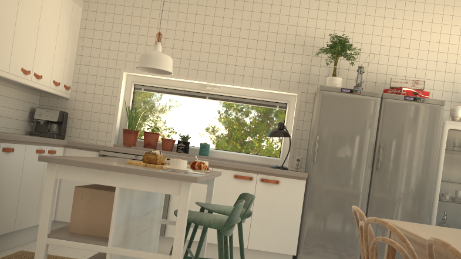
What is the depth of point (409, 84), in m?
4.976
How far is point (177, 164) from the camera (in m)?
2.751
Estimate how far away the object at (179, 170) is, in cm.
278.4
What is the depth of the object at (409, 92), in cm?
501.3
